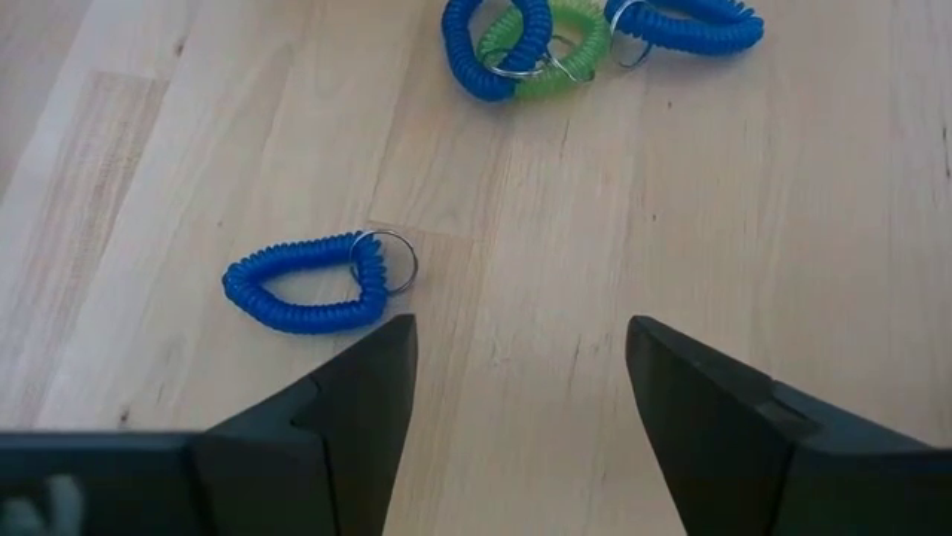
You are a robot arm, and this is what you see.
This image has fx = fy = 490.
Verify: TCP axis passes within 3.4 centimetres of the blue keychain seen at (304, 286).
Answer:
No.
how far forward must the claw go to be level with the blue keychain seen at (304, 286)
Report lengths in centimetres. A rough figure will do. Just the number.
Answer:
6
